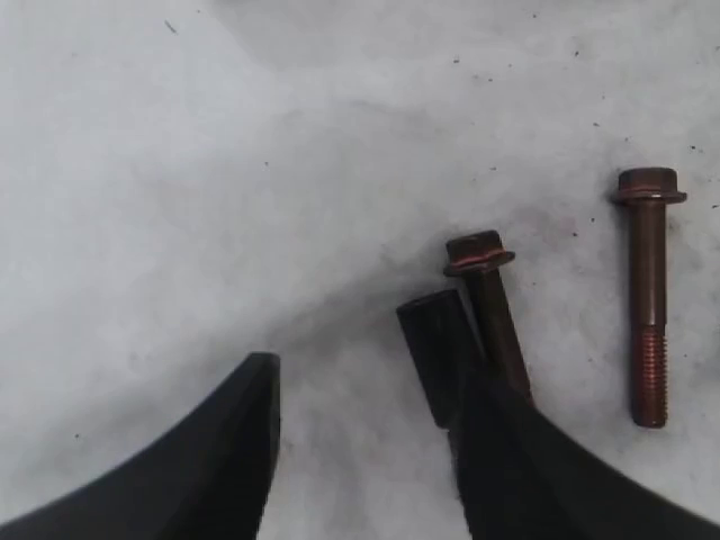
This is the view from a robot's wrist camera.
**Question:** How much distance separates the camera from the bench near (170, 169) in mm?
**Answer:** It's 155 millimetres away.

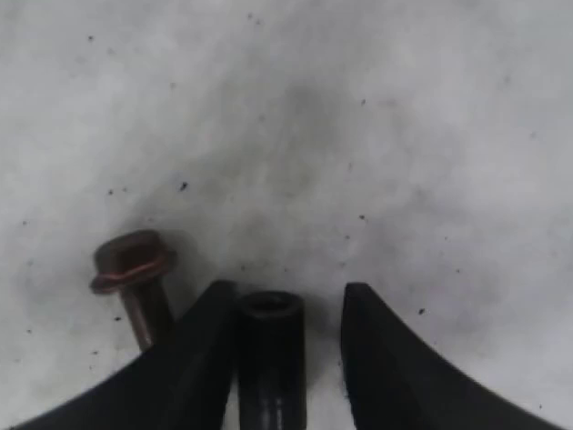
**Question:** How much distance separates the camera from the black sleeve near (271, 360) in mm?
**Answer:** It's 109 millimetres away.

